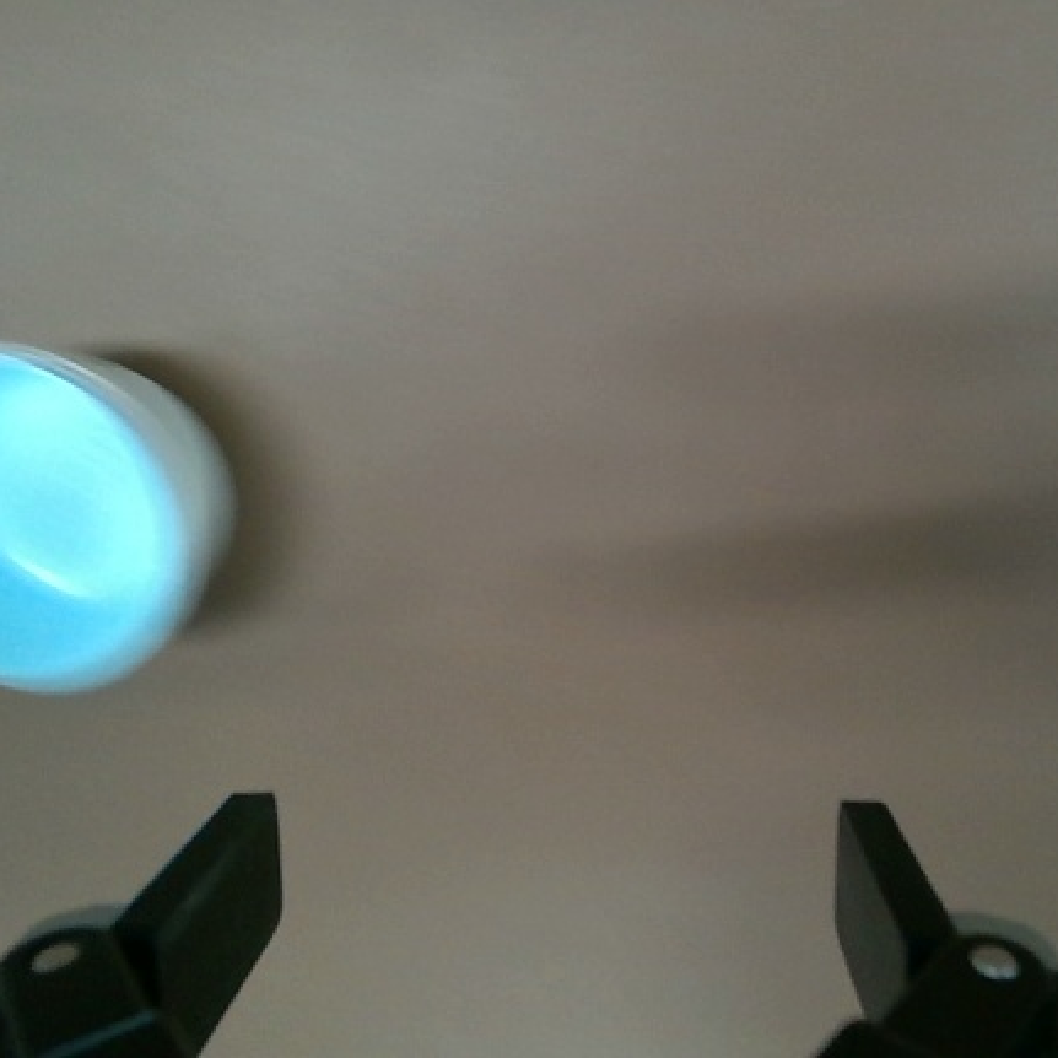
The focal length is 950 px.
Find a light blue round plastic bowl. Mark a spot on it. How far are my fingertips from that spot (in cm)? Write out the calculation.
Where the fingertips would meet: at (567, 818), depth ≈ 16.4 cm
Light blue round plastic bowl: at (38, 499), depth ≈ 35.8 cm
Forward = object depth − fingertip depth = 35.8 − 16.4 = 19.4 cm
Right of the fingertips ≈ -21.4 cm
Down from the fingertips ≈ -5.0 cm
Straight-line distance = √(forward² + right² + down²) = √(19.4² + (-21.4)² + (-5.0)²) = 29.3 cm
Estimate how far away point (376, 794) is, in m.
0.40
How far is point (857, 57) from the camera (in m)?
0.32
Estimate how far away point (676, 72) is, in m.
0.32
